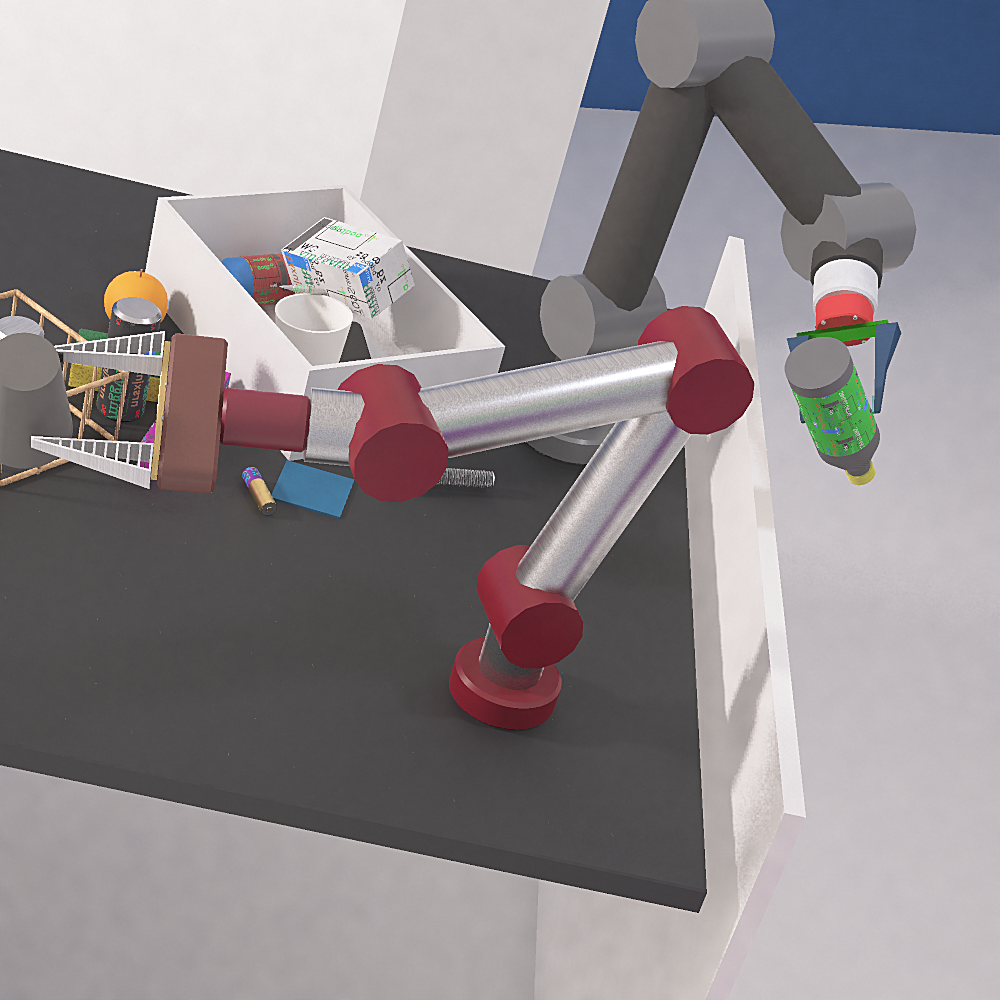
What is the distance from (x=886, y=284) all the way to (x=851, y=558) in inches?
48.53

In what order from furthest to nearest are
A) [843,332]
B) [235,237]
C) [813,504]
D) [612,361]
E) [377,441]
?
1. [813,504]
2. [235,237]
3. [843,332]
4. [612,361]
5. [377,441]

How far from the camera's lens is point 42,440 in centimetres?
181.5

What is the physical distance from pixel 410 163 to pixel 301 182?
64.1 cm

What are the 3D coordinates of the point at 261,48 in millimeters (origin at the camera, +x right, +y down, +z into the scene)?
(-399, -756, 3693)

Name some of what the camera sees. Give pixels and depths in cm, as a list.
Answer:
- tile (312,489): 241.0 cm
- battery (259,491): 235.8 cm

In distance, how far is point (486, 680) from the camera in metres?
2.16

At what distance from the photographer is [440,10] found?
4252 mm

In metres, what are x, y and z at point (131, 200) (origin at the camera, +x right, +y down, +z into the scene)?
(-0.477, -0.387, 2.852)

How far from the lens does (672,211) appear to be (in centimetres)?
243.4

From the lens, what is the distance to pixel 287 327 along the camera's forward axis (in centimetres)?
251.1

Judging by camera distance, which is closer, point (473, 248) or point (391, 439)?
point (391, 439)

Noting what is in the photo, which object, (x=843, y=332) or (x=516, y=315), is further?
(x=516, y=315)

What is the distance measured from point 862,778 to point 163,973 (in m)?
1.29

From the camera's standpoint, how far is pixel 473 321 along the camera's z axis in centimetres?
256.2

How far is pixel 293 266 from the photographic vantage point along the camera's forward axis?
102.13 inches

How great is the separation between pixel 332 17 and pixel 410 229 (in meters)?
0.90

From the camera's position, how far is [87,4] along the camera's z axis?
144.24 inches
